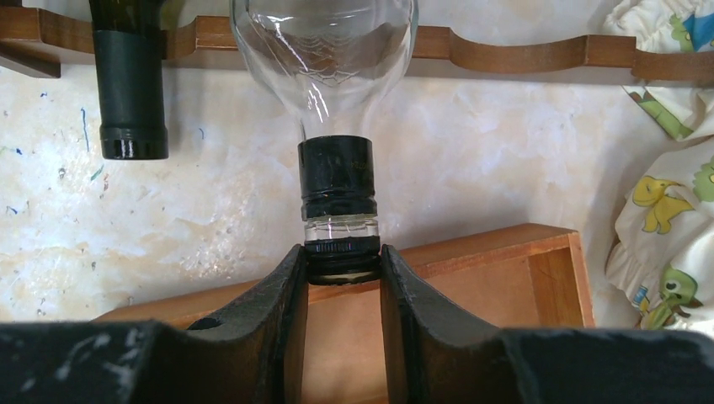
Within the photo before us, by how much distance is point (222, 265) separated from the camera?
0.22 m

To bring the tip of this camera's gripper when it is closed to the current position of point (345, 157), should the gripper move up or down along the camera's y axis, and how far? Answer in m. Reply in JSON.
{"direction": "up", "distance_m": 0.037}

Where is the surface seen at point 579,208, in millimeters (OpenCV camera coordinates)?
(141, 2, 229)

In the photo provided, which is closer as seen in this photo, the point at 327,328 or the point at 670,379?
the point at 670,379

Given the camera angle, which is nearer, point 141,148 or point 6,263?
point 141,148

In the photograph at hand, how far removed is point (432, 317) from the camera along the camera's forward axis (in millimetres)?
79

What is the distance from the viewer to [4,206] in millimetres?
207

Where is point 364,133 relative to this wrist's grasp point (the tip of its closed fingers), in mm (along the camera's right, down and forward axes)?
(7, -47, -13)

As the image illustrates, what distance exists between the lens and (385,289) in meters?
0.13

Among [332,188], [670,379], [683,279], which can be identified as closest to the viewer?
[670,379]

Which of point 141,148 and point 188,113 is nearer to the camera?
point 141,148

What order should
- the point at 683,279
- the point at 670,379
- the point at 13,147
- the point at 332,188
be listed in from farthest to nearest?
1. the point at 13,147
2. the point at 683,279
3. the point at 332,188
4. the point at 670,379

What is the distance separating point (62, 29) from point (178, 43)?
0.167ft

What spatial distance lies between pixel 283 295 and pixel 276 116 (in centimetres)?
14.5

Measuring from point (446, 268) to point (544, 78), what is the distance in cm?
12.9

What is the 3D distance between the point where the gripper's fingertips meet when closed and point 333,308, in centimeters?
8.3

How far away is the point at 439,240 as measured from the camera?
22.4cm

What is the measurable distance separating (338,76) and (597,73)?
159 mm

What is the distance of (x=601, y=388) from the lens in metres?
0.03

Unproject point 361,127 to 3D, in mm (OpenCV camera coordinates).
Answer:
(2, -28, 134)

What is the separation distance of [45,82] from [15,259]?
0.341 feet

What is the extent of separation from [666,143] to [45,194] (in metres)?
0.38

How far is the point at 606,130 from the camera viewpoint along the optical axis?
0.23 metres

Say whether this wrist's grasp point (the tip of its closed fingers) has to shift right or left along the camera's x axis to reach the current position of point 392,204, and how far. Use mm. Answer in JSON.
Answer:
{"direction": "right", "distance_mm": 25}

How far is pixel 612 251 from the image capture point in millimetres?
226

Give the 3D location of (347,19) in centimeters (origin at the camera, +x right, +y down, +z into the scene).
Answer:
(-0.3, -6.1, 12.0)

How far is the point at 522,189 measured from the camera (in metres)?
0.23
